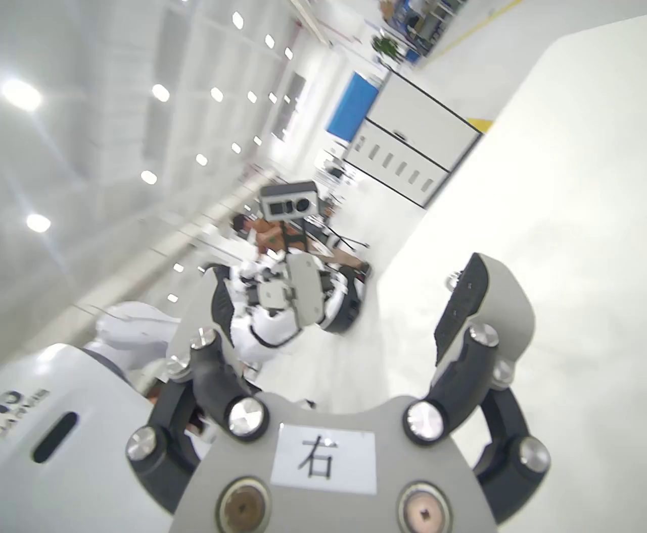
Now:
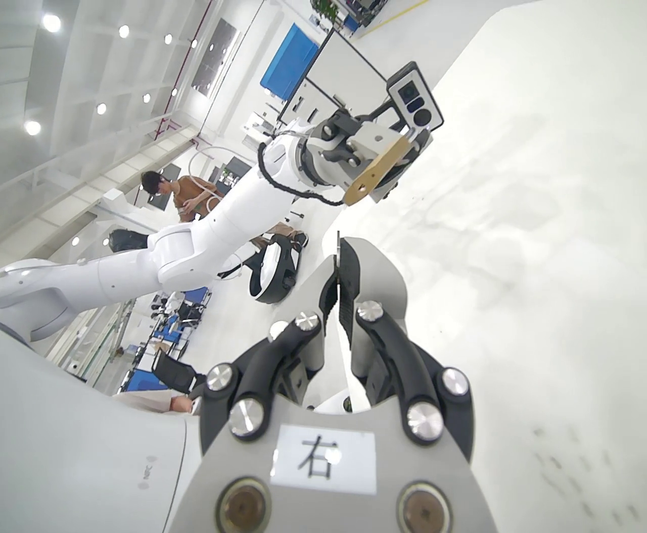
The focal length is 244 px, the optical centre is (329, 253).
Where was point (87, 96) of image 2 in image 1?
[189, 149]
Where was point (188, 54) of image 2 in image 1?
[267, 107]
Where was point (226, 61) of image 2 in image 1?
[299, 109]
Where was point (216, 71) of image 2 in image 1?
[291, 119]
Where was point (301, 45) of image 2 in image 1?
[361, 91]
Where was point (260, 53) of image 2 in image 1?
[329, 97]
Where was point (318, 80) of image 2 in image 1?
[378, 119]
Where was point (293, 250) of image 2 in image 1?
[357, 281]
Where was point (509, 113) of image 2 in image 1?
[573, 166]
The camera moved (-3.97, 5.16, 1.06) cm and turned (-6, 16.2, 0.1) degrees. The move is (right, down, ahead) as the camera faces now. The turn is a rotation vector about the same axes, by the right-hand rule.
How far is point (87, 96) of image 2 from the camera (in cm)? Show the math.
In image 1: (189, 149)
Lens distortion: too large to triangulate
Depth by eye ~ 332.9 cm
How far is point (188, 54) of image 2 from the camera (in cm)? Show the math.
In image 1: (267, 107)
Lens distortion: too large to triangulate
Depth by eye ~ 482.9 cm
